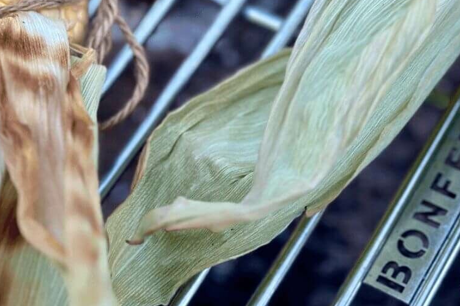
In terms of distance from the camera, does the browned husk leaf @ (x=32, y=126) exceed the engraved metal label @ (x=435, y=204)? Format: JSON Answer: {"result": false}
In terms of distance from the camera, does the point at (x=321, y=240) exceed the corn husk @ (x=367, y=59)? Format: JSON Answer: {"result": true}
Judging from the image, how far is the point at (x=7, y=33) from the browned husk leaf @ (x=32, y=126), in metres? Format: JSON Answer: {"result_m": 0.038}
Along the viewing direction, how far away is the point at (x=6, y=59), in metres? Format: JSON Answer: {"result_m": 0.360}
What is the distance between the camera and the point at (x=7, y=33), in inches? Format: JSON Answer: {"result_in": 14.4}
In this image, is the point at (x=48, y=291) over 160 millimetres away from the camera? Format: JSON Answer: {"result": true}
